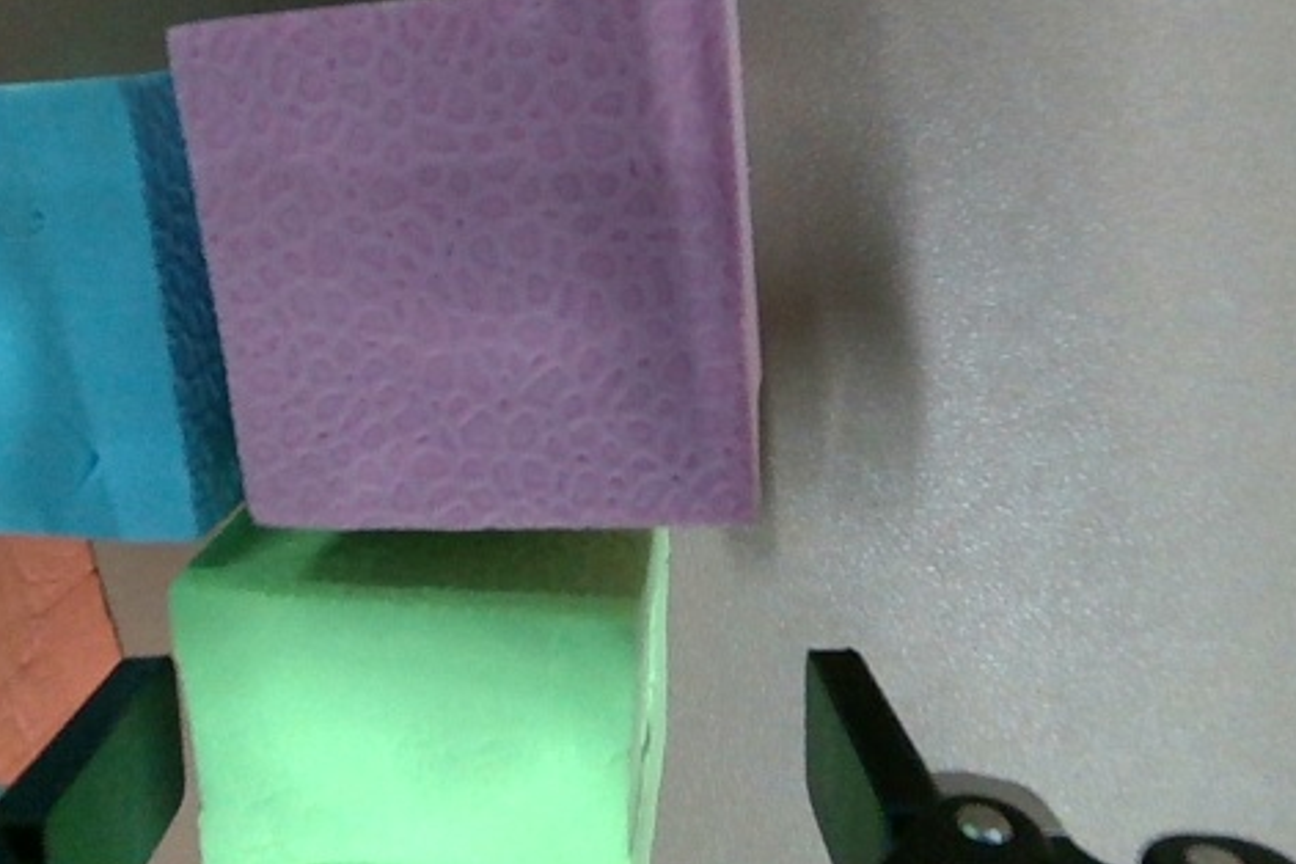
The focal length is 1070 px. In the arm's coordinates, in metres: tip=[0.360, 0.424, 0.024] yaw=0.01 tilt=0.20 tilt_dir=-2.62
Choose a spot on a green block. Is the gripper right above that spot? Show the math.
Green block: pixel (422, 736)
Where the gripper would land: (495, 669)
Gap right in the image ~ -0.002 m
Gap up in the image ~ 0.012 m (measured parallel to the ground, though from here the point appears below the landing spot)
Image right, in the arm's axes = (cos(yaw), sin(yaw)) = (cos(0.01), sin(0.01)) = (1.000, 0.010)
Image up, in the arm's axes = (-sin(yaw), cos(yaw)) = (-0.010, 1.000)
Move = gap right * image right + gap up * image up = -0.002 * (1.000, 0.010) + 0.012 * (-0.010, 1.000) = (-0.002, 0.012) m
New position = tip + move = (0.360, 0.424) + (-0.002, 0.012) = (0.358, 0.436) m
Length of the move = sqrt((-0.002)**2 + 0.012**2) = 0.012 m
Lined up (within 0.02 m)? 0.012 < 0.02, so yes
